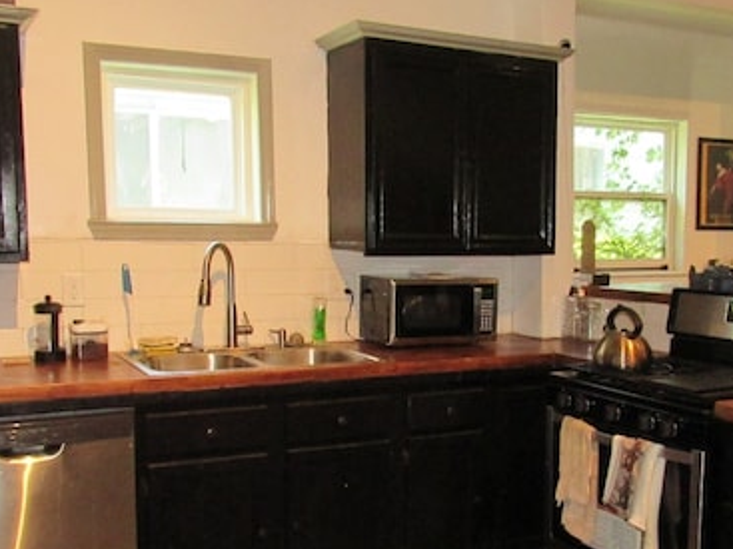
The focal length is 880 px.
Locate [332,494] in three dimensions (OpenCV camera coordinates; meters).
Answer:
(-0.12, 0.81, 3.20)

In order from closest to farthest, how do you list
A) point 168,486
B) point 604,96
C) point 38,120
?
1. point 168,486
2. point 38,120
3. point 604,96

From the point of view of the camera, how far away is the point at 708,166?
5.42 meters

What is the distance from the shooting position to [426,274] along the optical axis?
3982 mm

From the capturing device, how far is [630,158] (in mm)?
5314

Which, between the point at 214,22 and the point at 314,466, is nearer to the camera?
the point at 314,466

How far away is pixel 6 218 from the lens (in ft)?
10.5

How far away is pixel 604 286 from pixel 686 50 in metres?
2.09

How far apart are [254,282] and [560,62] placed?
169 cm

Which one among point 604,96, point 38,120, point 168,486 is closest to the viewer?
point 168,486

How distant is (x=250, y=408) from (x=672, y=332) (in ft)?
5.37

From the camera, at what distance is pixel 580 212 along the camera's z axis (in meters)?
5.22

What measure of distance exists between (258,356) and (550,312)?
4.48 ft

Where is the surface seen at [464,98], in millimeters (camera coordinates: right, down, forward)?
(422, -745, 3783)

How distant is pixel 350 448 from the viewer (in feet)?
10.6

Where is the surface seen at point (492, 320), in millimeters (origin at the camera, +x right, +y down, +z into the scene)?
(557, 203, 3837)

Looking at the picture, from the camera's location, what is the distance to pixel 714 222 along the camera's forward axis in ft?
17.9

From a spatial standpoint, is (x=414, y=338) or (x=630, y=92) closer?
(x=414, y=338)

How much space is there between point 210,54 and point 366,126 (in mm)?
710

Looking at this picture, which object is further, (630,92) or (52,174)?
(630,92)

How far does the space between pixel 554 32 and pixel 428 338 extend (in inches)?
59.6

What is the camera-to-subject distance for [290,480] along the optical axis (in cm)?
315

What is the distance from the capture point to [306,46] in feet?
12.9
